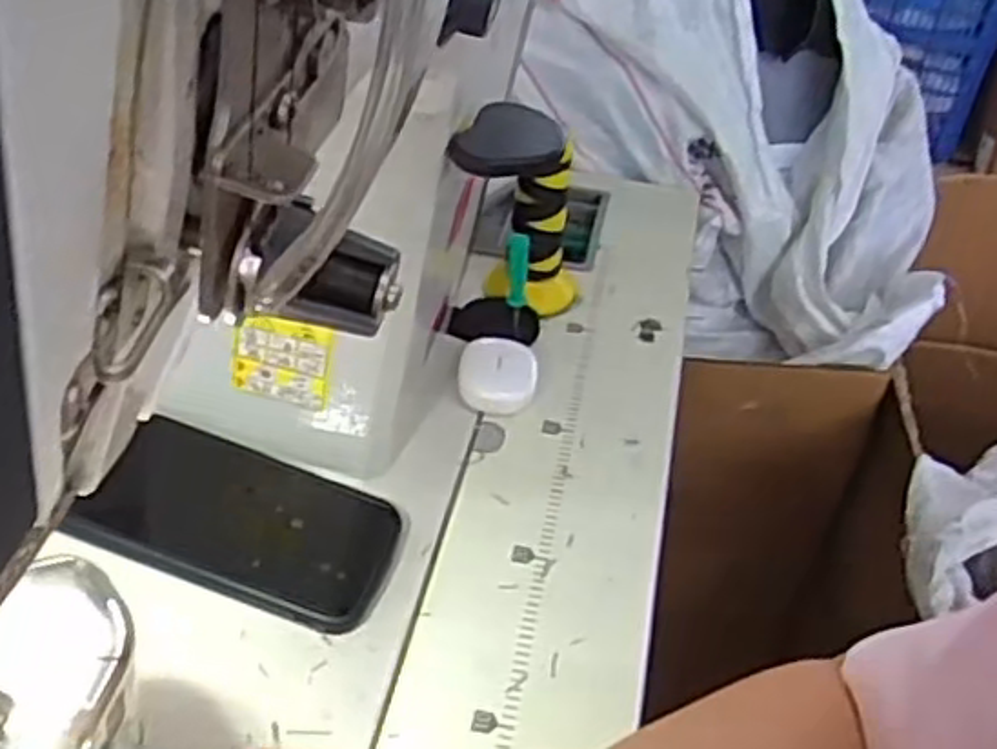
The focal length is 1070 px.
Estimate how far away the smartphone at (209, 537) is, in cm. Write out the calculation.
Opposite edges: (107, 475), (384, 581)
Physical size across the view ≈ 14.7 cm
Size in pixels = sqrt((384 - 107)^2 + (581 - 475)^2) = 297 px
Depth = focal length * physical size / size in pixels = 1070 * 14.7 / 297 = 53.0 cm
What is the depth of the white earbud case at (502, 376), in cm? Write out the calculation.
Opposite edges: (457, 376), (538, 376)
Physical size across the view ≈ 5.0 cm
Size in pixels = 538 - 457 = 81 px
Depth = focal length * physical size / size in pixels = 1070 * 5.0 / 81 = 66.0 cm
